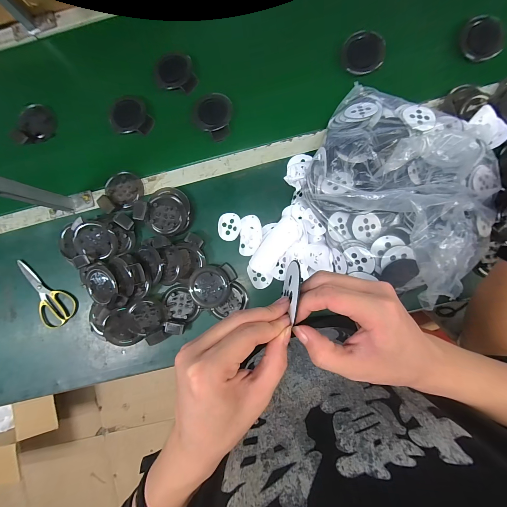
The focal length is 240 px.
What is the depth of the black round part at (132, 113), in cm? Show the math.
Edges: (109, 119), (153, 119)
Actual span ≈ 10.4 cm
Span in the image = 153 − 109 = 44 px
Depth = focal length × actual span / span in the image = 240 × 10.4 / 44 = 56.7 cm
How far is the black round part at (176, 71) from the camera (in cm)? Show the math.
Edges: (156, 77), (197, 77)
Actual span ≈ 9.5 cm
Span in the image = 197 − 156 = 41 px
Depth = focal length × actual span / span in the image = 240 × 9.5 / 41 = 55.6 cm
